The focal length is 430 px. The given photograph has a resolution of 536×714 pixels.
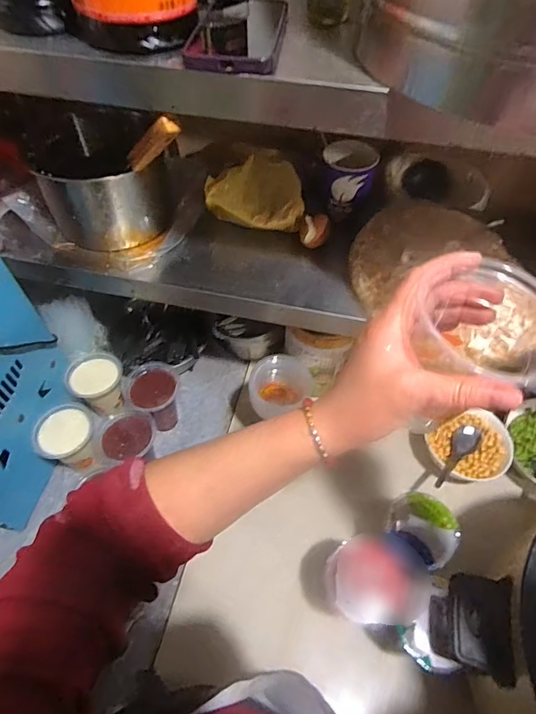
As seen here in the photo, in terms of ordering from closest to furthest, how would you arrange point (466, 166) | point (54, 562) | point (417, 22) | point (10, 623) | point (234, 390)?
point (10, 623) → point (54, 562) → point (417, 22) → point (466, 166) → point (234, 390)

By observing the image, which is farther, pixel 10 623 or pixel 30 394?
pixel 30 394

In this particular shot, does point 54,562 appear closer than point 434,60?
Yes

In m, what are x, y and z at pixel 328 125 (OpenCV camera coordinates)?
(0.055, -0.210, 0.391)

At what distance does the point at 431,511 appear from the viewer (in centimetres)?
57.7

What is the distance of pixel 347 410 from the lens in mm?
283

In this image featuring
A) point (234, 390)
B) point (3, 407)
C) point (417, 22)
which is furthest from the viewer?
point (234, 390)

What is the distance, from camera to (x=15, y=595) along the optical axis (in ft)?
0.868

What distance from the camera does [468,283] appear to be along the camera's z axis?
0.955 feet

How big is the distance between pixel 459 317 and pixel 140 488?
0.860 ft

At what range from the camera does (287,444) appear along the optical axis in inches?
11.74

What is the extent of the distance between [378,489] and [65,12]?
72.6 centimetres

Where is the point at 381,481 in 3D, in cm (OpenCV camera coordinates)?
(18.6, 20.5, 70.9)

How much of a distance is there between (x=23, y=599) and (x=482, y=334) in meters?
0.519

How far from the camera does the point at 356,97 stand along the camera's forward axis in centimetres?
37.0

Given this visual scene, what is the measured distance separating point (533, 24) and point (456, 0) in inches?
2.34

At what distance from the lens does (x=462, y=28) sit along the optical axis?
33.4cm

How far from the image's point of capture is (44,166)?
2.026 feet

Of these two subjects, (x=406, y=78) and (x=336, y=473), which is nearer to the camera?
(x=406, y=78)

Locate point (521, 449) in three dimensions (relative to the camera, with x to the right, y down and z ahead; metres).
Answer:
(0.441, 0.160, 0.748)

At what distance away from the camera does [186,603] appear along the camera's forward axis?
61.7 centimetres

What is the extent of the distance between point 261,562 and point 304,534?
0.260 ft

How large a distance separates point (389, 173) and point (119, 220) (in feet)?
1.337
